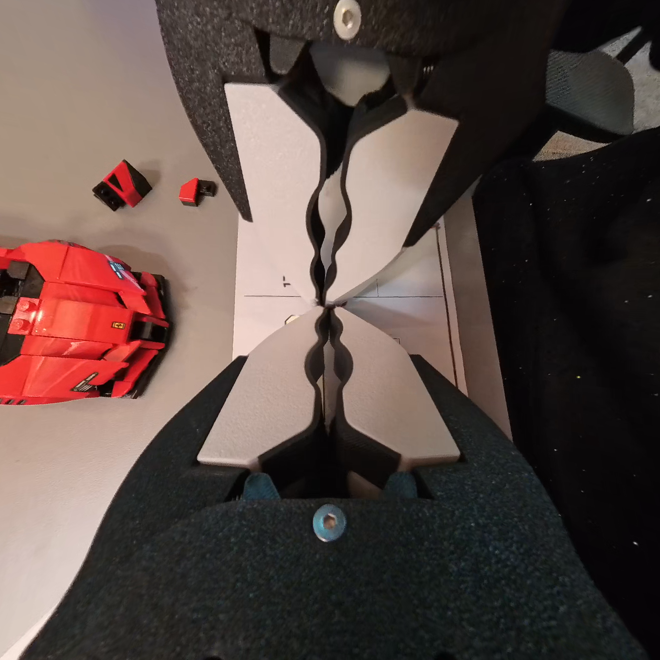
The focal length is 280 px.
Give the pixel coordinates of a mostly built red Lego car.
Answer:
(81, 321)

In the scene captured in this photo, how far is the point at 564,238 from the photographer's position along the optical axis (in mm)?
174

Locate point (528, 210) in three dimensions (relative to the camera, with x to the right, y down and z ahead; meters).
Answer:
(0.137, -0.083, 0.192)

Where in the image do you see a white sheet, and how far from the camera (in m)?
(407, 321), 0.159 m

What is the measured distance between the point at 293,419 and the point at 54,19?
30.1 centimetres

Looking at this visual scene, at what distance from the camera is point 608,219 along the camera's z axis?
16.3 centimetres

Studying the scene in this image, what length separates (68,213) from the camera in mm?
154

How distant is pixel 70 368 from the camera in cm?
11.3

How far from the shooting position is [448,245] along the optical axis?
173 mm

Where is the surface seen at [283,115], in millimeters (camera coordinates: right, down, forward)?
(-13, -59, 76)

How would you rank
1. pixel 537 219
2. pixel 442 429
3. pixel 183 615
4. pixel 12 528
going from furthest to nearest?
1. pixel 537 219
2. pixel 12 528
3. pixel 442 429
4. pixel 183 615

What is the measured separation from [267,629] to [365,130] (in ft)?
0.346

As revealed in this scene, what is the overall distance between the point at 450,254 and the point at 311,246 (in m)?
0.105

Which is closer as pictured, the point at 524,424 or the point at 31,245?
the point at 31,245

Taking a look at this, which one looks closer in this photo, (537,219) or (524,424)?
(524,424)

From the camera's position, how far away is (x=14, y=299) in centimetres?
11.8

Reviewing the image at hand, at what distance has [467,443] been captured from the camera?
6.7 cm

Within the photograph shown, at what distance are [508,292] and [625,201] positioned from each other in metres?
0.082

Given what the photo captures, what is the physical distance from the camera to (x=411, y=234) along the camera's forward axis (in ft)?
0.322
